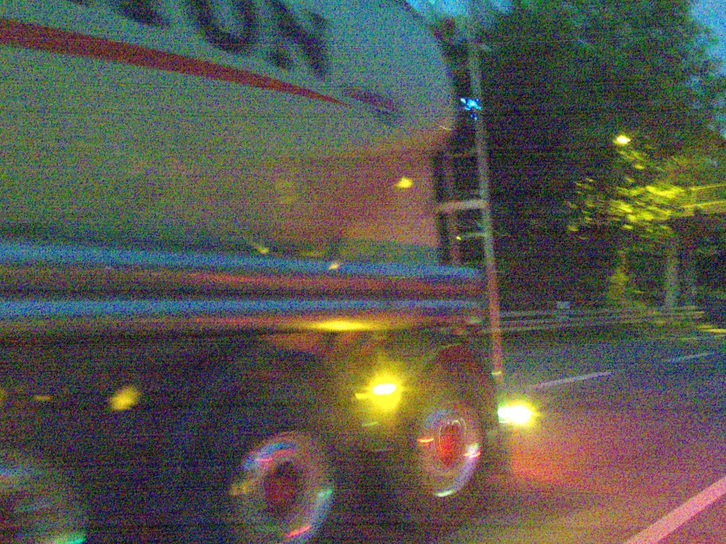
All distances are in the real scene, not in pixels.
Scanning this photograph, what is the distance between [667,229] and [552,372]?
18.6 meters

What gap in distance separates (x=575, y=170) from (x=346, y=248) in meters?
16.0

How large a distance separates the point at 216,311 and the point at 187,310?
125 millimetres

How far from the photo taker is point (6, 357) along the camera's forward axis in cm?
242

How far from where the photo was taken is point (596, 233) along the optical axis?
83.0 feet

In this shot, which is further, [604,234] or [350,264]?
[604,234]

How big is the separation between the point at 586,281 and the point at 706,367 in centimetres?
1240

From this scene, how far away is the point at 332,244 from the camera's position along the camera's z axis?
10.8 ft

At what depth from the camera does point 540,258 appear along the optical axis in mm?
25369

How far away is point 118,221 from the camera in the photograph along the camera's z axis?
7.80 feet

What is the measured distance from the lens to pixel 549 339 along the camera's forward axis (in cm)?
1763

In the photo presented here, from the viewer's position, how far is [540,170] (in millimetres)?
18297

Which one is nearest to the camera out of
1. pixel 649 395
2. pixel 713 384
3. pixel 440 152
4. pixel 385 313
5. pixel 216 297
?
pixel 216 297

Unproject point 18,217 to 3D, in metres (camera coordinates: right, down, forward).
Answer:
(-1.31, -0.20, 2.12)

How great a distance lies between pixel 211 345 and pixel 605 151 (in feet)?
62.7

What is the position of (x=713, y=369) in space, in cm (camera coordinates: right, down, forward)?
(699, 189, 1183)

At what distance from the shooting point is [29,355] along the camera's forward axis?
2475 mm

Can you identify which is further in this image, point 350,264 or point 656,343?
point 656,343

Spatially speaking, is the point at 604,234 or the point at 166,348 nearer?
the point at 166,348

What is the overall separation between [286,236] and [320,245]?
197 millimetres

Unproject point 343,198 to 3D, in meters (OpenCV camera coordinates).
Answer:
(-0.12, -0.40, 3.28)

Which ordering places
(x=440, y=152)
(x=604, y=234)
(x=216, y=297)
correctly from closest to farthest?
1. (x=216, y=297)
2. (x=440, y=152)
3. (x=604, y=234)

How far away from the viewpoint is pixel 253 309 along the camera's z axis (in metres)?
2.66
